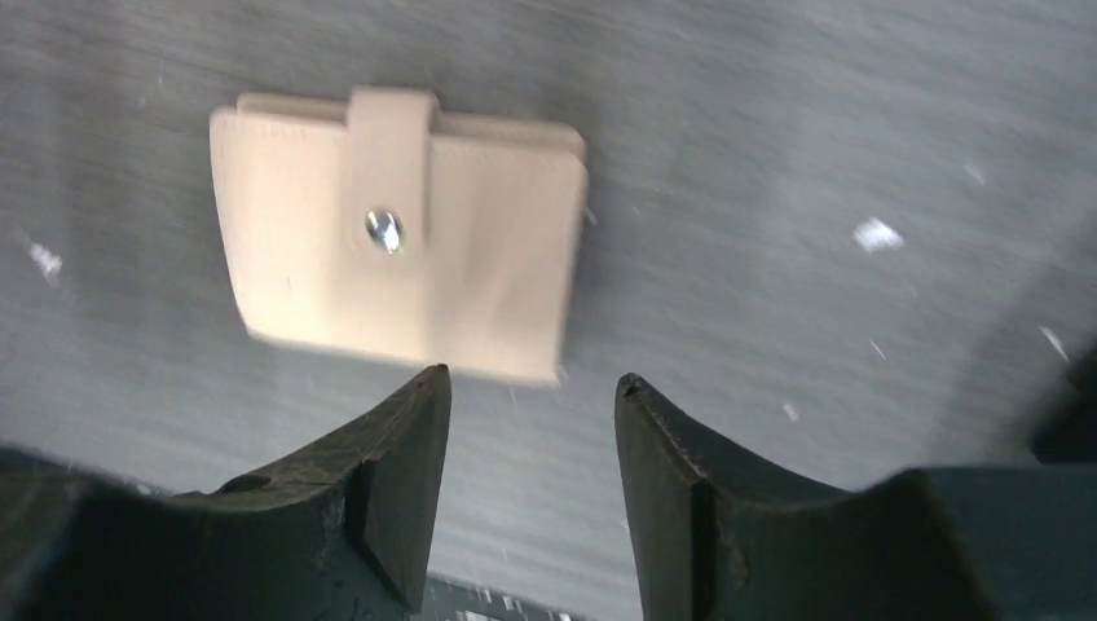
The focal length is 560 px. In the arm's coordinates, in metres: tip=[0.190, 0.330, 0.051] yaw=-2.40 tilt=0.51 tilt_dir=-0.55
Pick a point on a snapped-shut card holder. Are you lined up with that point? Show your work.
Snapped-shut card holder: at (401, 206)
Spot straight below the gripper: (543, 348)
Offset right in the image ≈ -0.038 m
Offset up in the image ≈ 0.043 m
Image right, in the arm's axes = (cos(yaw), sin(yaw)) = (cos(-2.40), sin(-2.40)) = (-0.737, -0.675)
Image up, in the arm's axes = (-sin(yaw), cos(yaw)) = (0.675, -0.737)
Move = offset right × image right + offset up × image up = -0.038 × (-0.737, -0.675) + 0.043 × (0.675, -0.737) = (0.057, -0.006) m
New position = tip + move = (0.190, 0.330) + (0.057, -0.006) = (0.247, 0.324) m
Distance to move = √(0.057² + (-0.006)²) = 0.057 m
Lined up (within 0.02 m)? 0.057 ≥ 0.02, so no
